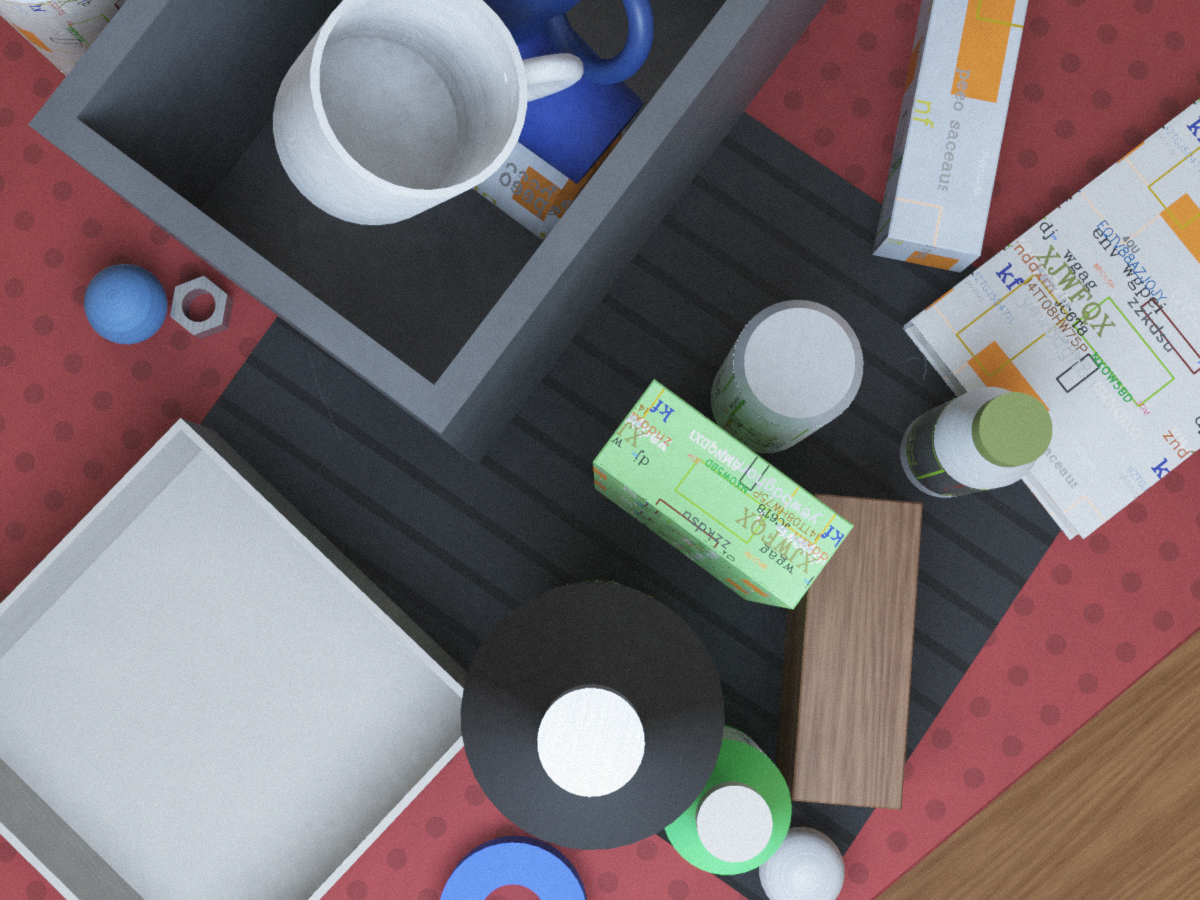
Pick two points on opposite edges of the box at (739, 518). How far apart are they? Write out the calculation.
Physical span: about 9.1 cm
Edge pixels: (618, 429), (817, 575)
Span in pixels = sqrt((817 - 618)^2 + (575 - 429)^2) = 247 px
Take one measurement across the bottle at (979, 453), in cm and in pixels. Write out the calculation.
Physical span: about 4.2 cm
Edge pixels: (960, 395), (991, 488)
Span in pixels = sqrt((991 - 960)^2 + (488 - 395)^2) = 98 px
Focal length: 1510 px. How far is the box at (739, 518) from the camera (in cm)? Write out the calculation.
Distance from the camera = focal length * physical span / span in pixels = 1510 * 9.1 / 247 = 55.6 cm
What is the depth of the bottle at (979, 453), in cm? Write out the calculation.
Distance from the camera = focal length * physical span / span in pixels = 1510 * 4.2 / 98 = 64.7 cm
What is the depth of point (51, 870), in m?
0.67
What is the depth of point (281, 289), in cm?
57.8
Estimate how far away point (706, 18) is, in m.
0.76
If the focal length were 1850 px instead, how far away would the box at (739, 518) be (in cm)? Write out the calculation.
Distance from the camera = focal length * physical span / span in pixels = 1850 * 9.1 / 247 = 68.2 cm
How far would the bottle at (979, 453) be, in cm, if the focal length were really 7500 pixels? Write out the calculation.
Distance from the camera = focal length * physical span / span in pixels = 7500 * 4.2 / 98 = 321.4 cm
